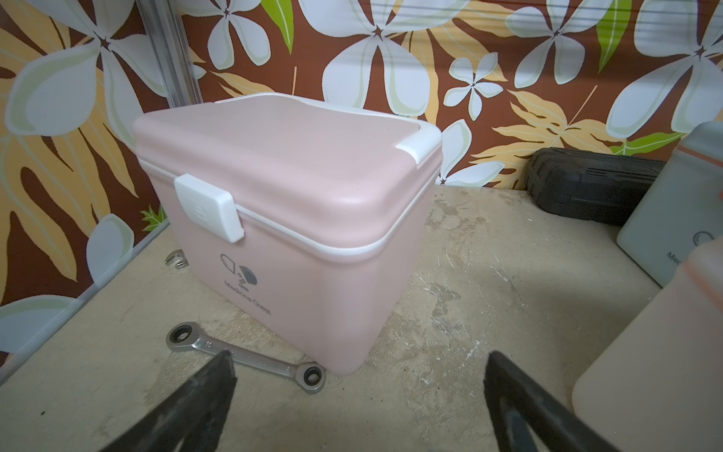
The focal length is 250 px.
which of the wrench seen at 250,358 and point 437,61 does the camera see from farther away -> point 437,61
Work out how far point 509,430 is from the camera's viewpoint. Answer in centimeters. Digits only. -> 8.2
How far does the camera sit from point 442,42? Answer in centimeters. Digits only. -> 39.8
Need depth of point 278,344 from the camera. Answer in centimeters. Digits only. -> 21.9
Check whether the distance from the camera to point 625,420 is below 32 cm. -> yes
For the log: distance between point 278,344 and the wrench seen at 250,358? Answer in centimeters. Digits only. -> 2.3
